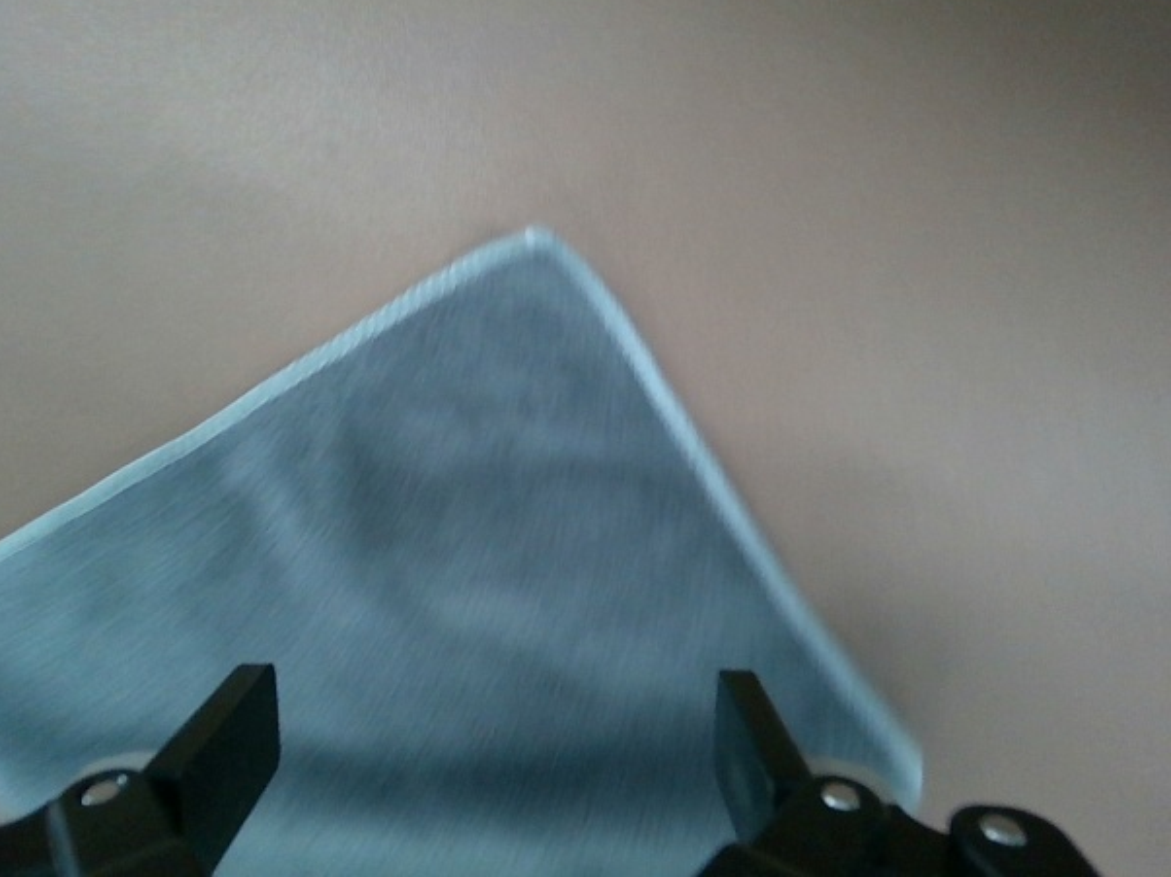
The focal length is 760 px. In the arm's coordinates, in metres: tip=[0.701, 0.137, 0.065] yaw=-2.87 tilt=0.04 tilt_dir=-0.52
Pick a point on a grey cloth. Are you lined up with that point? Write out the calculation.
Grey cloth: at (491, 557)
Where the gripper would land: (523, 589)
Error right in the image ≈ -0.009 m
Error up in the image ≈ 0.011 m
Image right, in the arm's axes = (cos(yaw), sin(yaw)) = (cos(-2.87), sin(-2.87)) = (-0.963, -0.268)
Image up, in the arm's axes = (-sin(yaw), cos(yaw)) = (0.268, -0.963)
Move = error right * image right + error up * image up = -0.009 * (-0.963, -0.268) + 0.011 * (0.268, -0.963) = (0.012, -0.008) m
Goal = tip + move = (0.701, 0.137) + (0.012, -0.008) = (0.713, 0.129) m
Distance to move = sqrt(0.012^2 + (-0.008)^2) = 0.014 m
Lined up (within 0.02 m)? 0.014 < 0.02, so yes
